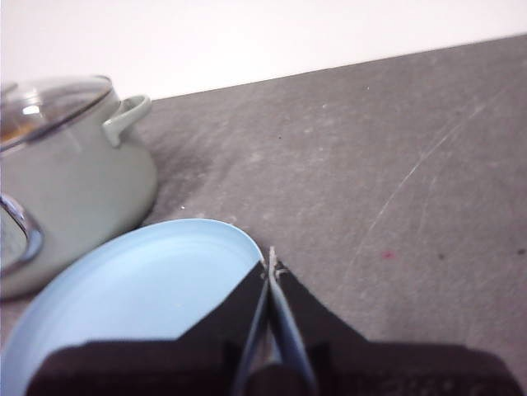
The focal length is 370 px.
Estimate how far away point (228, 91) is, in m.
0.76
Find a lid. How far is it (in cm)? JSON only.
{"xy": [35, 106], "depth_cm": 45.9}
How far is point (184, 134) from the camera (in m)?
0.61
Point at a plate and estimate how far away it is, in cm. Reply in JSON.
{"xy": [152, 280], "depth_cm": 32.3}
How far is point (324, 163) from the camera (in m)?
0.43
